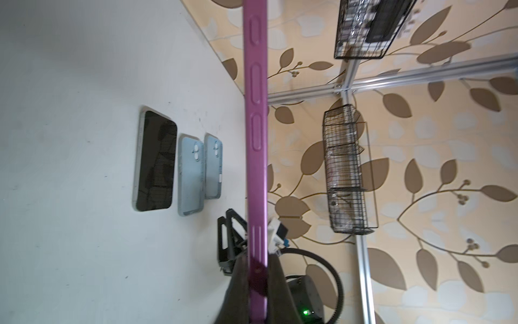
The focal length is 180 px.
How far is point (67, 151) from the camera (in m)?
0.19
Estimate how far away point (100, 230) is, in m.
0.22
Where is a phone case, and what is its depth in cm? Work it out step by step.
Pixel: (213, 143)
Endpoints: (213, 136), (214, 198)
Size in pixels = √((214 − 213)² + (198 − 136)²) = 62 px
Physical size ≈ 15.4 cm
Depth = focal length × physical size ÷ size in pixels = 180 × 15.4 ÷ 62 = 44.7 cm
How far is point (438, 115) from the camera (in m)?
0.63
